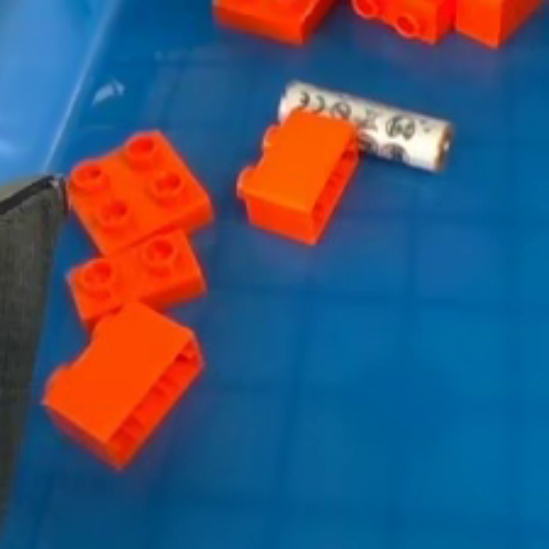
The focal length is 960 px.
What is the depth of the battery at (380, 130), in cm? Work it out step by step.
Real span ≈ 4.7 cm
Opposite edges: (279, 103), (446, 148)
Span in the image = √((446 - 279)² + (148 - 103)²) = 173 px
Distance from the camera = focal length · real span / span in the image = 960 · 4.7 / 173 = 26.1 cm
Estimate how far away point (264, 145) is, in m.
0.252
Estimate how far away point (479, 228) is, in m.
0.242
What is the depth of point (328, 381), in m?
0.217
